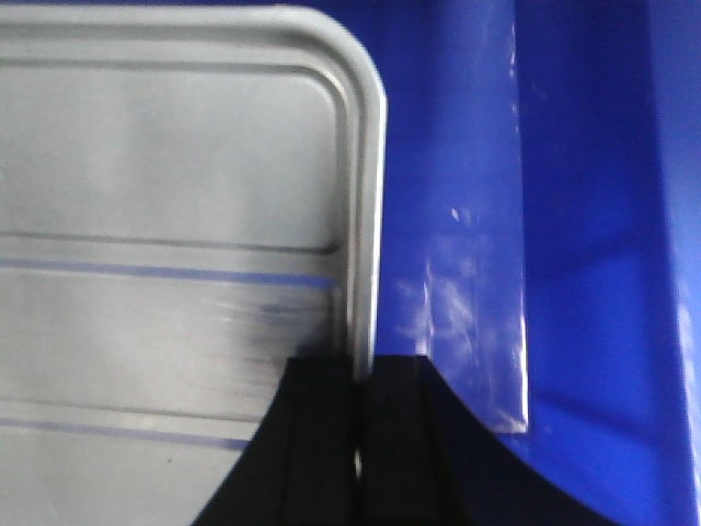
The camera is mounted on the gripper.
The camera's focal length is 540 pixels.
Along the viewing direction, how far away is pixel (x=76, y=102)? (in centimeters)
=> 12.2 cm.
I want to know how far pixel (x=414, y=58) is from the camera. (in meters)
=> 0.323 m.
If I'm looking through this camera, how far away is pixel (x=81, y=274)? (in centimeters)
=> 12.9 cm.
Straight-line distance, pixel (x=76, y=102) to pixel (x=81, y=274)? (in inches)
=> 1.6 in.
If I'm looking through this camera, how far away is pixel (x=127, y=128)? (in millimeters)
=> 122 mm.
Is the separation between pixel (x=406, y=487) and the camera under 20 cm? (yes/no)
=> Yes.
